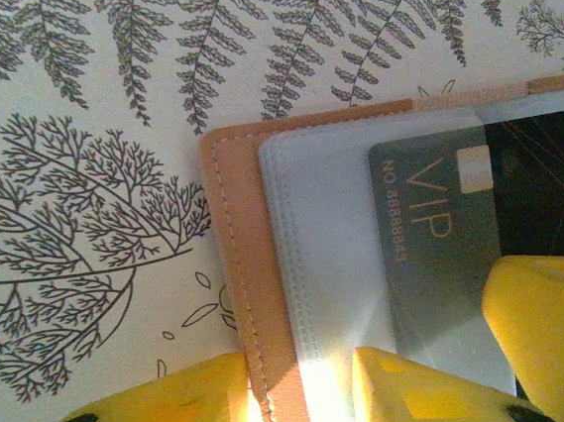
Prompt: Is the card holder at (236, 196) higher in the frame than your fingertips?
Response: yes

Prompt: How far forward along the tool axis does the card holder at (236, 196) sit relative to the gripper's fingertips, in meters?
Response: about 0.013 meters

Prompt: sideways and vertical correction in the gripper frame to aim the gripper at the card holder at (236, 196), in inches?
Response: left by 0.6 inches; up by 1.6 inches

